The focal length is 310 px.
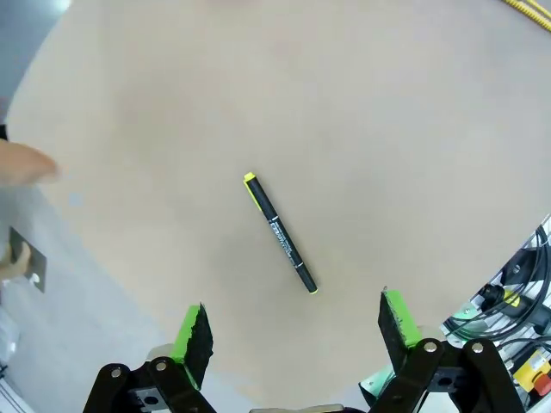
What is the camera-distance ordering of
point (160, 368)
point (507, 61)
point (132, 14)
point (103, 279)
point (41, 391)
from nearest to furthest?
point (160, 368), point (507, 61), point (132, 14), point (103, 279), point (41, 391)

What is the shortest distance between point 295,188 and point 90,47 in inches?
11.33

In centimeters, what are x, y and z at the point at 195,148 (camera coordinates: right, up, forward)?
(-7.7, 5.9, 29.4)

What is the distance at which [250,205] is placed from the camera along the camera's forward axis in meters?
0.30

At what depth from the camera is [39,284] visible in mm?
1481

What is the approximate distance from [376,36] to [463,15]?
104 mm

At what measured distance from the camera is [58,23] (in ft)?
0.92

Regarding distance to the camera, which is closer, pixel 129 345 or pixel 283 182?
pixel 283 182

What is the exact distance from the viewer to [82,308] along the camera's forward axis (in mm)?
1452

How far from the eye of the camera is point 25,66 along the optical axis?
1.23m

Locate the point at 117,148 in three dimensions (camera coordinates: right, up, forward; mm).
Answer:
(-170, 65, 305)

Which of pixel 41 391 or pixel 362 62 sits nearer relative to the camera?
pixel 362 62

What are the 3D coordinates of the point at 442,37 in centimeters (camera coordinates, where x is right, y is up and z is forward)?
(16.4, 16.6, 23.8)

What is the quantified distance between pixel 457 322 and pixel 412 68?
404 mm

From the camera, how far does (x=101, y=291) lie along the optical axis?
54.93 inches

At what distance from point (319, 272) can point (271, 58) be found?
21.1cm

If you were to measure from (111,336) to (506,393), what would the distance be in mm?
1826

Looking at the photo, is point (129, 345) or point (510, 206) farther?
point (129, 345)

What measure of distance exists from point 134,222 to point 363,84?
27.4cm

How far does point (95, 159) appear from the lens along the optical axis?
0.31 meters

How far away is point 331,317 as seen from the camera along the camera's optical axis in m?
0.31

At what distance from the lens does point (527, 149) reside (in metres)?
0.25

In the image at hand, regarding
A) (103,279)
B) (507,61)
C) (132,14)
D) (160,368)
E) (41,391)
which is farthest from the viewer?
(41,391)
